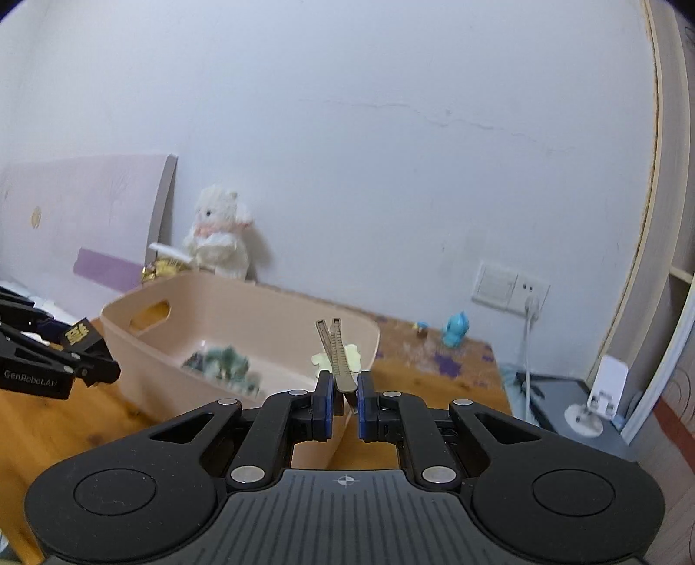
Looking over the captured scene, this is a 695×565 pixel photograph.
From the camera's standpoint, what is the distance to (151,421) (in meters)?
0.32

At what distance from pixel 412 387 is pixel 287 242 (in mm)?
441

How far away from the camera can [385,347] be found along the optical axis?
60.2 centimetres

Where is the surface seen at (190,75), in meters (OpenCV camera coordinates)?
(-0.413, -0.614, 0.640)

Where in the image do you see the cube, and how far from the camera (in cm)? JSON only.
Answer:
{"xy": [81, 337], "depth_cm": 18.8}

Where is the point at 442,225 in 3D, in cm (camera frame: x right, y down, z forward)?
(20.9, -16.7, 65.4)

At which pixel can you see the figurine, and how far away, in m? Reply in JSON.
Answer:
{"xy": [456, 328], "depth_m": 0.637}

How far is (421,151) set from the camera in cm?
61.3

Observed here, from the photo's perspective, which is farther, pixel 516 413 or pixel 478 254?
pixel 478 254

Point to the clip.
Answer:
(337, 357)

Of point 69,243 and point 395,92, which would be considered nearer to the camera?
point 395,92

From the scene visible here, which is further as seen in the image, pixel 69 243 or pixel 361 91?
pixel 69 243

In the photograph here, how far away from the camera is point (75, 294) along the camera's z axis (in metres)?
0.82

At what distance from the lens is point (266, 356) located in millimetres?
464

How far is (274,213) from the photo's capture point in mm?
725

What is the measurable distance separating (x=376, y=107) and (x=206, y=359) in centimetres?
58.7

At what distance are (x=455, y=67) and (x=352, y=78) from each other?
226mm

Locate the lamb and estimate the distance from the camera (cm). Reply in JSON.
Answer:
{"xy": [220, 237], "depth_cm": 64.3}

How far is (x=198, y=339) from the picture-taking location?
0.48 meters

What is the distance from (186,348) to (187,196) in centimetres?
49.2

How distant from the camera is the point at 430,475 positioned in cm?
5.7

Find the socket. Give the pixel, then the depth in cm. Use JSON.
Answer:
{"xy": [511, 287], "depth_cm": 65.8}
